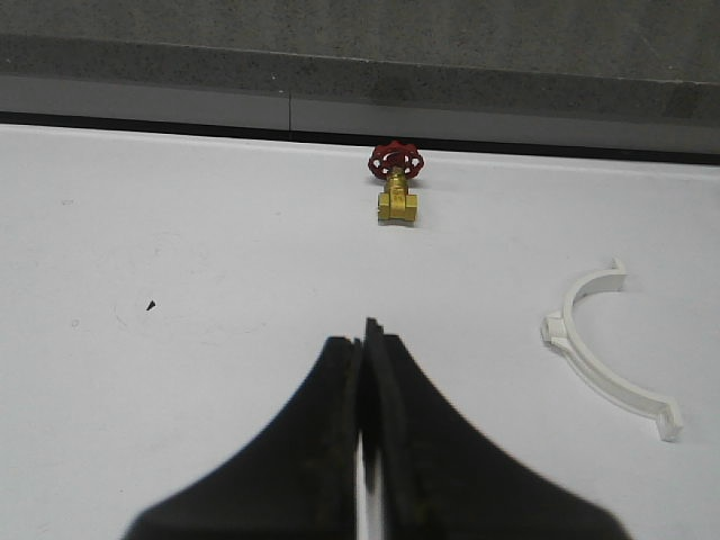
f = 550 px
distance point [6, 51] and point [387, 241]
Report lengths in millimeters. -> 392 mm
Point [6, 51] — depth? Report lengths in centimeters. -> 51.0 cm
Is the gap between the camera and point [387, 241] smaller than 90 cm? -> yes
